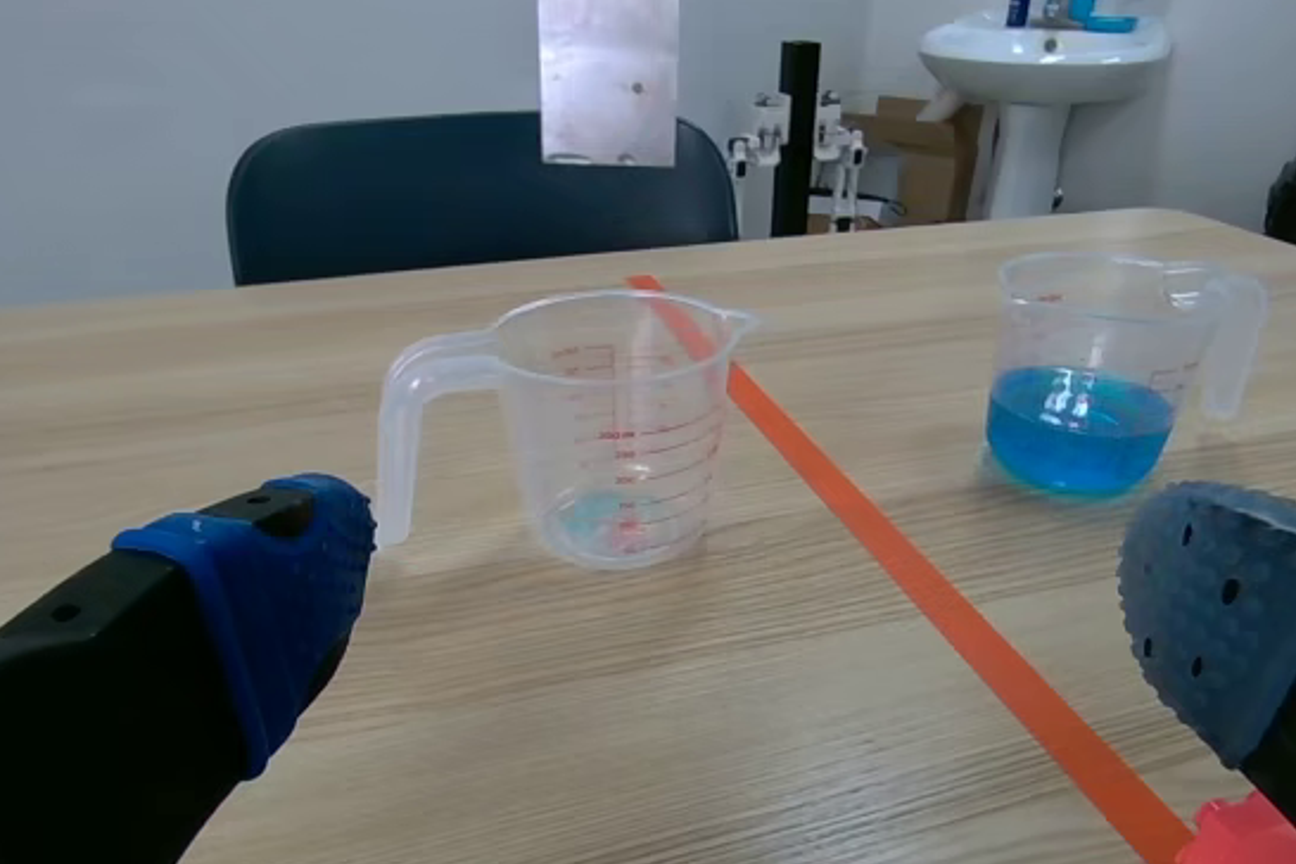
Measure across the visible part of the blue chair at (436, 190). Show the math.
Actual size ≈ 41.0 cm
Opposite edges: (227, 209), (728, 164)
Size in the image = √((728 - 227)² + (209 - 164)²) = 503 px
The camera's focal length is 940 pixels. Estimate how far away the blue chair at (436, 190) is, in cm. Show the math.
Depth = focal length × actual size / size in the image = 940 × 41.0 / 503 = 76.6 cm
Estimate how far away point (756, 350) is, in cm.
56.9
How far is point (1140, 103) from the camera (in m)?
1.668
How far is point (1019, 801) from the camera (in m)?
0.273
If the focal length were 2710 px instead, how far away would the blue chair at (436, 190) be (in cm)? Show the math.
Depth = focal length × actual size / size in the image = 2710 × 41.0 / 503 = 220.9 cm
